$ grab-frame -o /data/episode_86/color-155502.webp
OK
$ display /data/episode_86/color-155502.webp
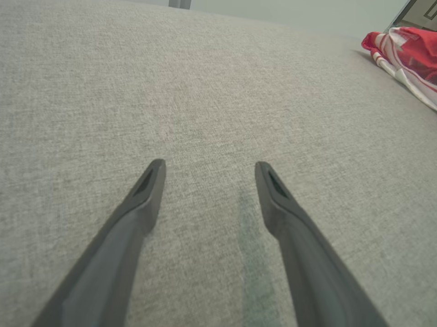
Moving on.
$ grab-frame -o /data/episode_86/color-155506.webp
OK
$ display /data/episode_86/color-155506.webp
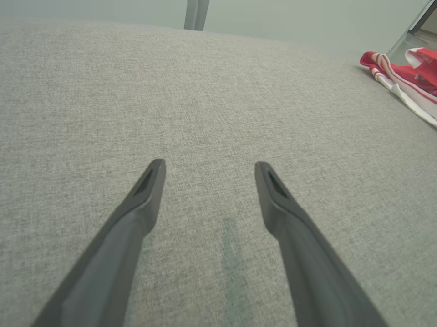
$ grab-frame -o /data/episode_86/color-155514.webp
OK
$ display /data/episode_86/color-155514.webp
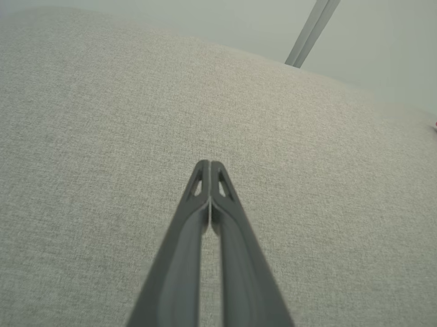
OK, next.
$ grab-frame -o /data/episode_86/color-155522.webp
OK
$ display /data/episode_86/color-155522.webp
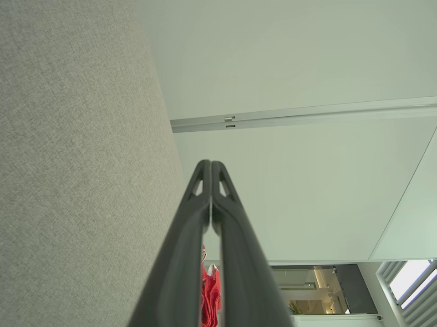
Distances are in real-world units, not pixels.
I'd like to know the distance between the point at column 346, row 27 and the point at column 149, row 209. 60.3 cm
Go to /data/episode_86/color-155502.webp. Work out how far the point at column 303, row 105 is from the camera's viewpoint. 17.8 cm
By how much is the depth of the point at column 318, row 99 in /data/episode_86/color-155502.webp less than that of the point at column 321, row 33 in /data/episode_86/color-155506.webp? 56.7 cm
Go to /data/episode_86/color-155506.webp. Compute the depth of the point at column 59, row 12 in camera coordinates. 42.6 cm
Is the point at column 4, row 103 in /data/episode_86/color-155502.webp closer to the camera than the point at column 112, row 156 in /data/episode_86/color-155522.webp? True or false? true
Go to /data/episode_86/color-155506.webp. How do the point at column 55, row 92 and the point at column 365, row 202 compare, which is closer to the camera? the point at column 55, row 92
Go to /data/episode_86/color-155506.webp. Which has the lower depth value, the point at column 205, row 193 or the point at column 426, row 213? the point at column 205, row 193
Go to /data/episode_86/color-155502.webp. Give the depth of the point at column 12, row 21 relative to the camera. 13.6 cm
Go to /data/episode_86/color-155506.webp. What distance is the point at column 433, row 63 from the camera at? 30.0 cm
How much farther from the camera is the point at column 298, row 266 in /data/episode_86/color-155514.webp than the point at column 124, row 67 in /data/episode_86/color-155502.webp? 3.7 cm
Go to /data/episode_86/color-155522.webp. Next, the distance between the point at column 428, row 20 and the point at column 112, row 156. 76.2 cm
